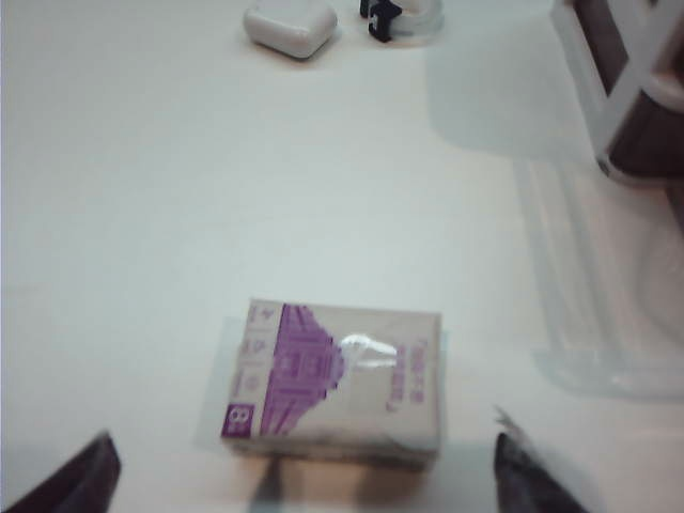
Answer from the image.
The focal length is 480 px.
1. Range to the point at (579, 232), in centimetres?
24.4 centimeters.
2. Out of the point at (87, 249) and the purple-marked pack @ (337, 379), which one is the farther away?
The point at (87, 249).
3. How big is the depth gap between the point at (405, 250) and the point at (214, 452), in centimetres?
5.0 centimeters.
